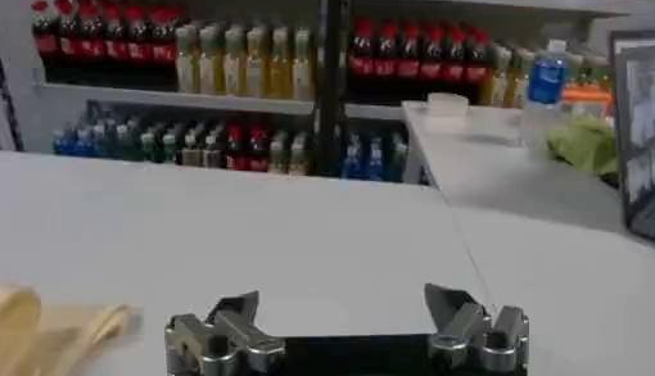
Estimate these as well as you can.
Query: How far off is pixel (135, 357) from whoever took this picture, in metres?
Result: Somewhere near 0.308 metres.
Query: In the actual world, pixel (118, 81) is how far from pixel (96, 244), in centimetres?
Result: My estimate is 104.9 centimetres.
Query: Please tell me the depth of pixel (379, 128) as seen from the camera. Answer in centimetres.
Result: Approximately 153.7 centimetres.
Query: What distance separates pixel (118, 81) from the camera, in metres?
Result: It's about 1.320 metres away.
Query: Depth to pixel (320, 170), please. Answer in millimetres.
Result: Maybe 1332 millimetres.
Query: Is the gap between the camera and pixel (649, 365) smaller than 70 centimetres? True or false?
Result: True.
